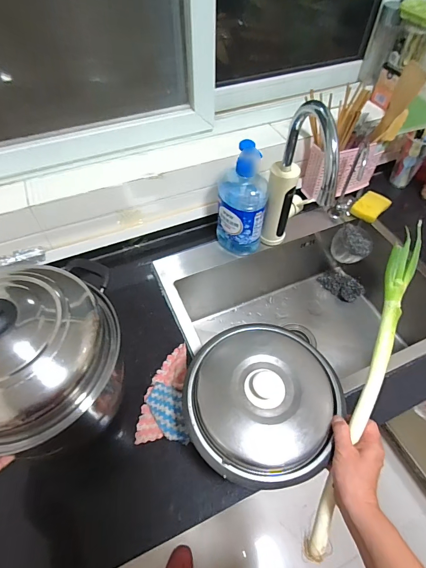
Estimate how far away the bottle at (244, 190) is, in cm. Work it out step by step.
Endpoints: (244, 139), (240, 256)
Physical size ≈ 25.8 cm
Apparent size = √((244 − 240)² + (256 − 139)²) = 117 px
Focal length ≈ 330 px
Distance = focal length × physical size / apparent size = 330 × 25.8 / 117 = 72.8 cm
